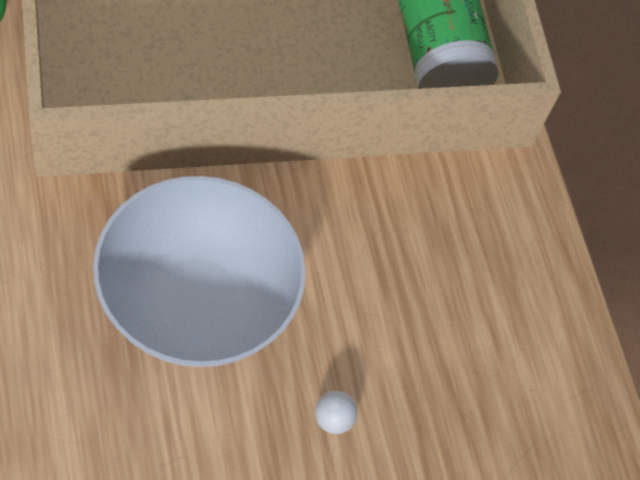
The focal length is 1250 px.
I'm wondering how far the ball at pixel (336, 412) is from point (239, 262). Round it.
5 inches
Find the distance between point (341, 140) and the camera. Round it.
That's 36 inches.
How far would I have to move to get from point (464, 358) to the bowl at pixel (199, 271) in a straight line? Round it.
That's roughly 8 inches.
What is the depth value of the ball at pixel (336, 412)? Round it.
Close to 32 inches.
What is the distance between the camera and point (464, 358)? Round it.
Point (464, 358) sits about 35 inches away.
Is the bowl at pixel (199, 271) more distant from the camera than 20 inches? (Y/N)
Y
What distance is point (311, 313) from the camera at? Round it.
Around 35 inches.
